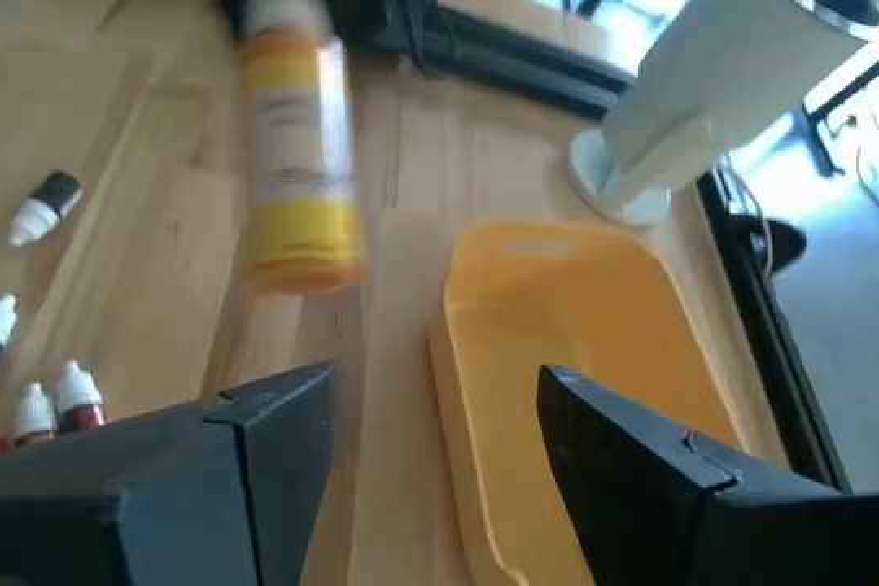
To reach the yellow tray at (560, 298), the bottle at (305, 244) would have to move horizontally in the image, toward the right.
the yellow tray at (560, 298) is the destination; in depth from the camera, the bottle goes farther
